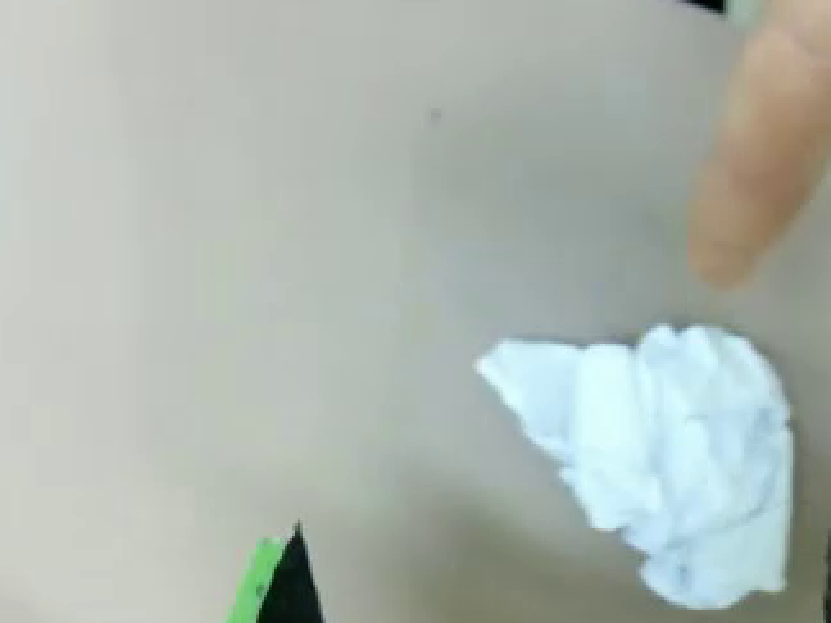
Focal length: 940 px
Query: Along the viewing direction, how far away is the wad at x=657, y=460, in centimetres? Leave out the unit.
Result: 17.2
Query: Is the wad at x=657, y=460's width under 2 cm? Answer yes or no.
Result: no
